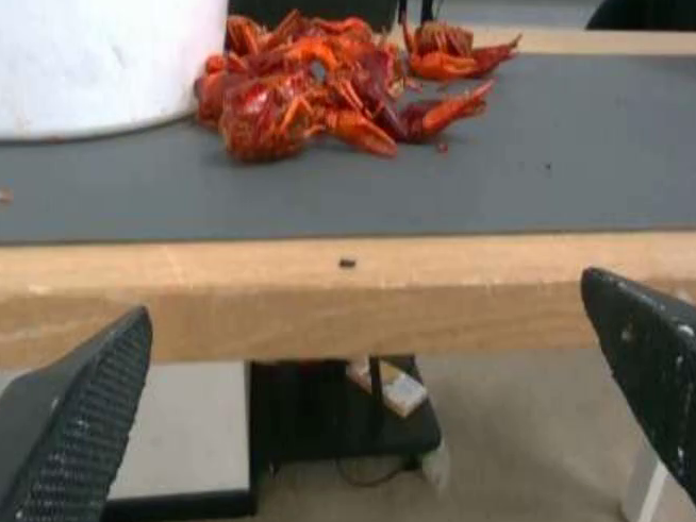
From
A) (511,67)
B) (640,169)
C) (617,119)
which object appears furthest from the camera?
(511,67)

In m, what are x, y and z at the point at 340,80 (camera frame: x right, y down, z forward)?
(-0.005, -0.075, 0.286)

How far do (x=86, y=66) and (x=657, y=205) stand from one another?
0.28m

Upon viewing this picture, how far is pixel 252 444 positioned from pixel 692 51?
36.66 inches

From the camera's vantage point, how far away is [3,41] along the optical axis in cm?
25.1

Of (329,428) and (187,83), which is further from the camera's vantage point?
(329,428)

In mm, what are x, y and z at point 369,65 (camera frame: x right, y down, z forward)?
(13, -94, 329)

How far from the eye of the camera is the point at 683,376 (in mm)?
87

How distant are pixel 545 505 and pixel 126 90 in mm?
1140

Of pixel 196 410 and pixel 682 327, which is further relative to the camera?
pixel 196 410

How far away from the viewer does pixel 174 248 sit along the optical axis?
190 millimetres

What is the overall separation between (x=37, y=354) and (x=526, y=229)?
185mm

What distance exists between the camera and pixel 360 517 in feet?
3.59

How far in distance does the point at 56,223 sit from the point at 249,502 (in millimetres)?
958

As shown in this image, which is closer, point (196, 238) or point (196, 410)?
point (196, 238)

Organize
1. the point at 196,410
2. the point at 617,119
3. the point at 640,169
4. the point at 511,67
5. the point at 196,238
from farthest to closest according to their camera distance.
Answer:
the point at 196,410 > the point at 511,67 > the point at 617,119 > the point at 640,169 > the point at 196,238

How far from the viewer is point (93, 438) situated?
0.290 feet

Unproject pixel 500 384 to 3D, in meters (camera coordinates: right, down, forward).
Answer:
(0.425, 0.259, 1.468)

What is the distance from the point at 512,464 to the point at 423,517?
27.0cm

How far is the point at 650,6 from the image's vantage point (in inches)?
69.32

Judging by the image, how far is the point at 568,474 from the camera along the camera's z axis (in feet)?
4.02

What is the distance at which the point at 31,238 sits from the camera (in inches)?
7.48

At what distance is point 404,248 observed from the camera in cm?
19.5
